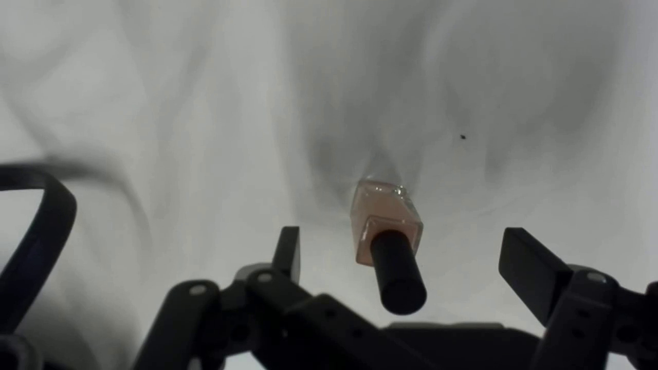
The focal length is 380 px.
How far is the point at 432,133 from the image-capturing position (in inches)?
7.78

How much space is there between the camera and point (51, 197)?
0.551 feet

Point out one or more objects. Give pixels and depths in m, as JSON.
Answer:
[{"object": "long black cap", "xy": [399, 275], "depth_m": 0.138}]

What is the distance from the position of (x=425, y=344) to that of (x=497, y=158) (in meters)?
0.143

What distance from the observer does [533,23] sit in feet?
0.581

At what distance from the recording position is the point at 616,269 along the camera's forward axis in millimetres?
233

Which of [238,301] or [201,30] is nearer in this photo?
[238,301]

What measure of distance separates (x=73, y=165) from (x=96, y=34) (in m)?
0.071

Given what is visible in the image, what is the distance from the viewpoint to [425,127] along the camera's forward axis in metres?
0.196

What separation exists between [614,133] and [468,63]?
3.51 inches

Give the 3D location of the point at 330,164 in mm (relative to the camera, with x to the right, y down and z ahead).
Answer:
(0, -12, 204)

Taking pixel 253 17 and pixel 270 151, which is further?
pixel 270 151

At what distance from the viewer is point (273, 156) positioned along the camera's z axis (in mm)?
202

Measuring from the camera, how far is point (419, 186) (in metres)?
0.210

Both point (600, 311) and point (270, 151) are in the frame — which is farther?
point (270, 151)

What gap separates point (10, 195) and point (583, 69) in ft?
1.020

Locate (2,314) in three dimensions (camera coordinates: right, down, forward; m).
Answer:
(-0.126, 0.049, 0.145)

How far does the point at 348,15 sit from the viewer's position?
0.174 metres
